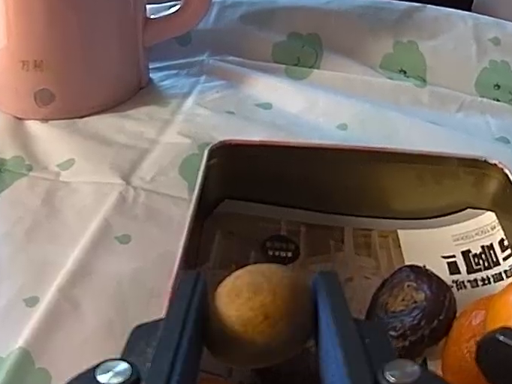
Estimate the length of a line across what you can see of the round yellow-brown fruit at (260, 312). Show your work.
Actual span: about 2.6 cm
Endpoints: (258, 368), (263, 262)
Apparent span = sqrt((263 - 258)^2 + (368 - 262)^2) = 106 px
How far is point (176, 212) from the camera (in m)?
0.239
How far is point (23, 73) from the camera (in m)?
0.305
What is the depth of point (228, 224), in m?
0.226
